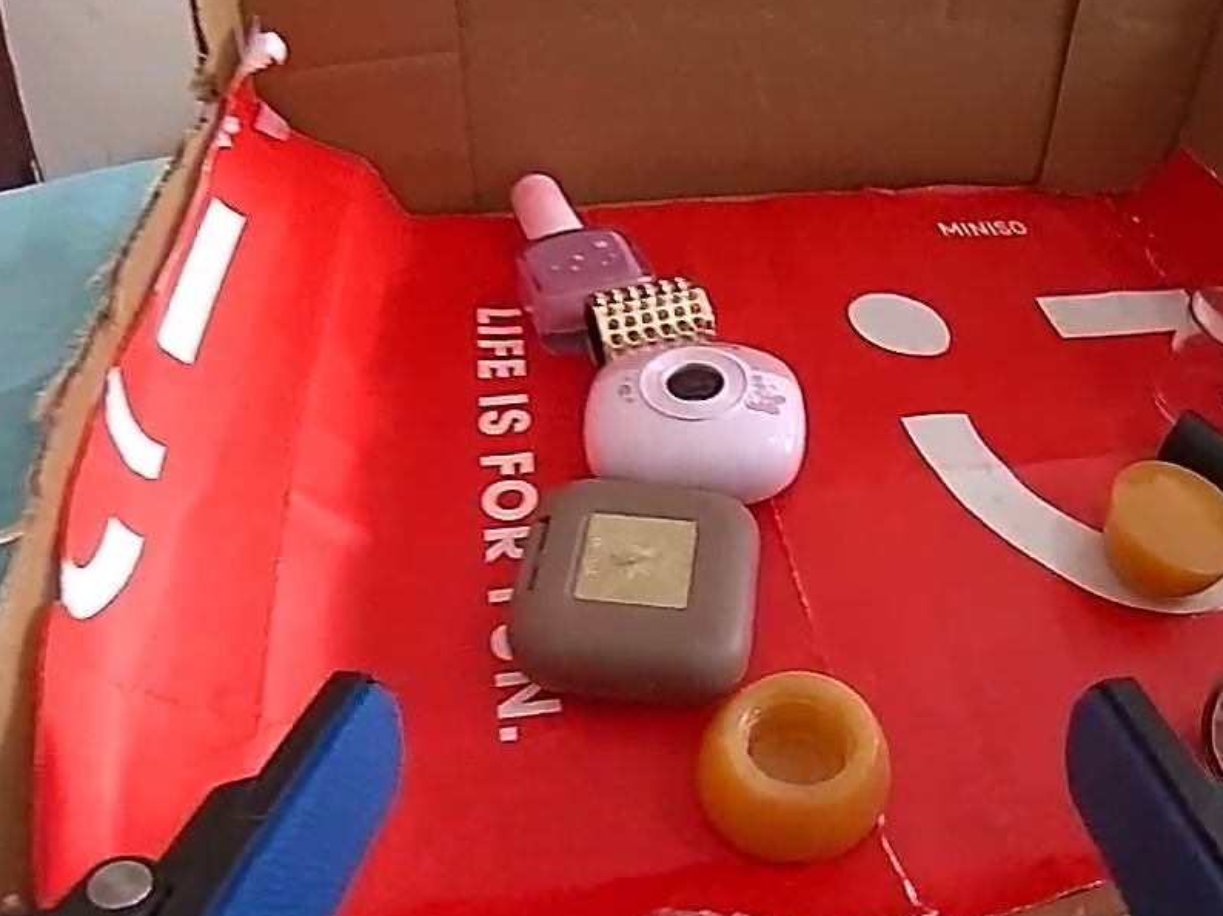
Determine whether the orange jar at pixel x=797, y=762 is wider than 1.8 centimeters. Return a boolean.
true

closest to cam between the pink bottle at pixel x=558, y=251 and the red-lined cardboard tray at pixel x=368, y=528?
the red-lined cardboard tray

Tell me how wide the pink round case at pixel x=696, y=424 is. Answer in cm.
about 5.1 centimeters

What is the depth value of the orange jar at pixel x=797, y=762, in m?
about 0.168 meters

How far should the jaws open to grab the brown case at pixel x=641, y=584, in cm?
about 4.8 centimeters

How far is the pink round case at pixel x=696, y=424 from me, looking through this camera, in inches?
about 8.3 inches

